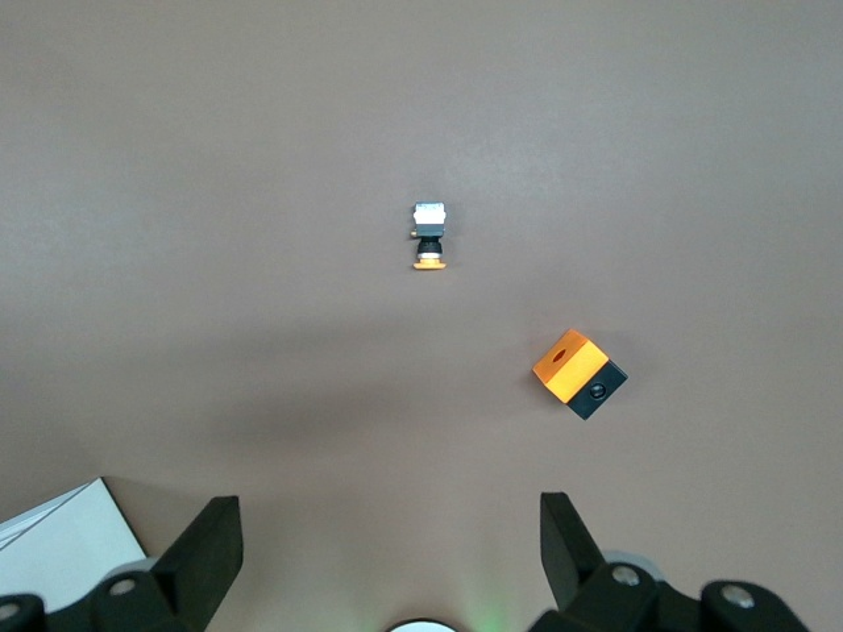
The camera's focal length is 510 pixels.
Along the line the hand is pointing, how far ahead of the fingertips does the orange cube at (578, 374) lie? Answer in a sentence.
The forward distance from the fingertips along the approach axis to the orange cube at (578, 374) is 40.4 centimetres.
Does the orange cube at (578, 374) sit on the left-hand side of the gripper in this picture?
no
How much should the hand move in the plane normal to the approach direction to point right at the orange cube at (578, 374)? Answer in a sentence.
In the tool frame, pointing the fingers straight at the orange cube at (578, 374) calls for a shift of 18.8 centimetres to the right and 5.1 centimetres down.
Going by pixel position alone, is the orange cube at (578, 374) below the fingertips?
No.
